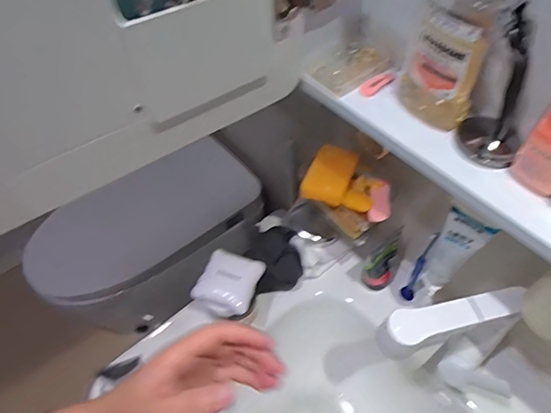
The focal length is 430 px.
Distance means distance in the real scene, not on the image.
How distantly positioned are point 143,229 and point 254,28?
0.90m

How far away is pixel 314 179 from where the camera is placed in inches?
23.07

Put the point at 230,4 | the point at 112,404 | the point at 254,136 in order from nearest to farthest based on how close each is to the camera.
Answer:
the point at 112,404
the point at 230,4
the point at 254,136

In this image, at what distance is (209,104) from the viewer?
42.0 centimetres

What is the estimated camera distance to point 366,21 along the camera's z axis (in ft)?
1.65

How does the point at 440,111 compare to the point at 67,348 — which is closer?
the point at 440,111

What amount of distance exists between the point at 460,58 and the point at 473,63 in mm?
18

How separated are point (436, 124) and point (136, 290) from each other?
107.8 centimetres

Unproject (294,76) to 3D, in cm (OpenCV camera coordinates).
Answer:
(2.3, -14.6, 48.1)

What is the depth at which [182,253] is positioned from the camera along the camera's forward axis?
1.27 m

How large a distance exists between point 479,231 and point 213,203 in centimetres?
88.0

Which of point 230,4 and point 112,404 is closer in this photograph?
point 112,404

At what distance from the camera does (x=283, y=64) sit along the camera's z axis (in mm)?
458

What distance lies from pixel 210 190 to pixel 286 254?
21.94 inches

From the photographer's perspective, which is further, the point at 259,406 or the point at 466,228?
the point at 259,406

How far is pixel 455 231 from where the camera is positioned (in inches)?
18.66

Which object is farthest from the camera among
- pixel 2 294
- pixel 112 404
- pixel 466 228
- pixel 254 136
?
pixel 2 294

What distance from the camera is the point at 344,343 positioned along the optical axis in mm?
731

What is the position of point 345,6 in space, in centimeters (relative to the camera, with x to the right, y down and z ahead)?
(7.9, -22.2, 46.9)

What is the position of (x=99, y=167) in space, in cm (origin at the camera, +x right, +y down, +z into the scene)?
(-15.7, -3.5, 40.6)

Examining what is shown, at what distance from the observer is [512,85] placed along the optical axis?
369mm

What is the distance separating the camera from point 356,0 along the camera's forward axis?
1.564 ft

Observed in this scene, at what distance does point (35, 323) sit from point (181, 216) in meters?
0.94
